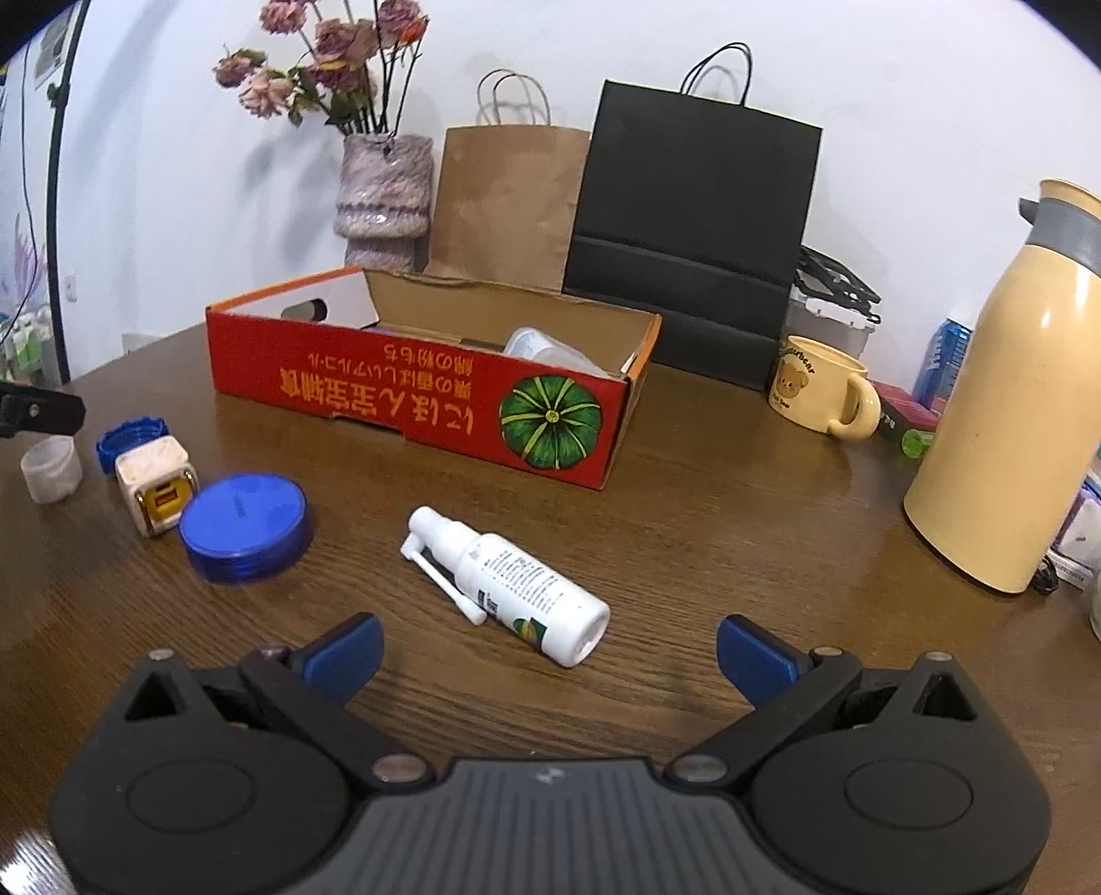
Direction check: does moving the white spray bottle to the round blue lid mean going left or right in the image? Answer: Left
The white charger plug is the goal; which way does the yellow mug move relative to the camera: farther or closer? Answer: Closer
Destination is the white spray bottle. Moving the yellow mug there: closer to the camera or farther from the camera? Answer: Closer
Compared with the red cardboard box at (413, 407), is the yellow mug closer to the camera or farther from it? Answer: Farther
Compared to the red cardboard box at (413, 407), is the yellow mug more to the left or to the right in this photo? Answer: Right
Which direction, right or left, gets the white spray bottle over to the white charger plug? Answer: Left
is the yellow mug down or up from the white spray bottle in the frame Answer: Up
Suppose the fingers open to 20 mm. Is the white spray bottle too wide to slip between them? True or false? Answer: True
